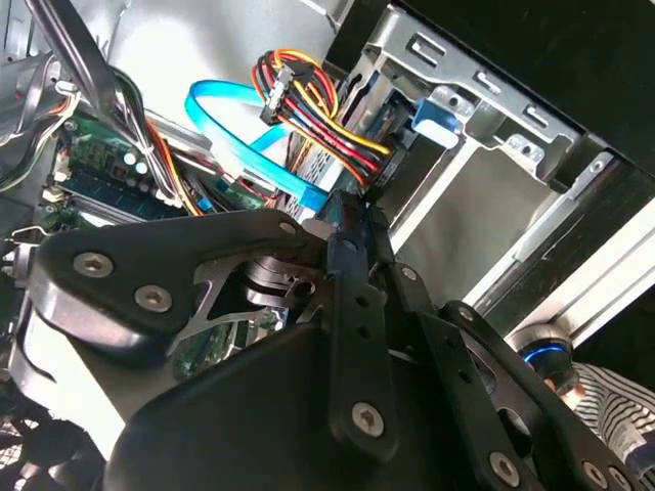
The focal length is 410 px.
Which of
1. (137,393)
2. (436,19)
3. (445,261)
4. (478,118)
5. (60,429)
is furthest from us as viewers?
(60,429)

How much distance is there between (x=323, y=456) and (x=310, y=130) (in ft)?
0.375

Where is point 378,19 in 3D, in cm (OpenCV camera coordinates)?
(1.5, -6.5, 11.6)

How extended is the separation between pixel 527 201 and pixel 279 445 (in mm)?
156

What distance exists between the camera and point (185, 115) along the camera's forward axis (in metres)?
0.293

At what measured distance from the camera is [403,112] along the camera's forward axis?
15.0 centimetres

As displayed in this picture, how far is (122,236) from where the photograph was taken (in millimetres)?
80

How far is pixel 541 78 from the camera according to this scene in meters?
0.122

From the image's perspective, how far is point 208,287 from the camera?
94 mm

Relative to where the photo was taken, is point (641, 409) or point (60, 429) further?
point (641, 409)

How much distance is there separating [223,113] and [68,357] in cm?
25.5

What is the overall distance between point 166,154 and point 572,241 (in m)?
0.211

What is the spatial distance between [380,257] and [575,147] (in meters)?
0.082

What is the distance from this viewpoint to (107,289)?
0.068 m

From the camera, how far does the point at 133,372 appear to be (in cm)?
6.8

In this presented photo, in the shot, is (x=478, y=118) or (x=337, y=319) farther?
(x=478, y=118)

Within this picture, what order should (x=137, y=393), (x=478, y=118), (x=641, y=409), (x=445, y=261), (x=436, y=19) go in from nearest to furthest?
(x=137, y=393) → (x=436, y=19) → (x=478, y=118) → (x=445, y=261) → (x=641, y=409)

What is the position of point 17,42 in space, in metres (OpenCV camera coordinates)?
(-0.189, -0.124, 0.247)

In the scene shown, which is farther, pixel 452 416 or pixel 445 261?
pixel 445 261

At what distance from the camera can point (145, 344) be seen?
0.067m

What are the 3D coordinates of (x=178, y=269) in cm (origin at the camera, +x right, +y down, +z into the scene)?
(-2.9, 0.5, 8.0)

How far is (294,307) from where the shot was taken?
0.110 m

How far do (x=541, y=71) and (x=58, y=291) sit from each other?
0.446 ft
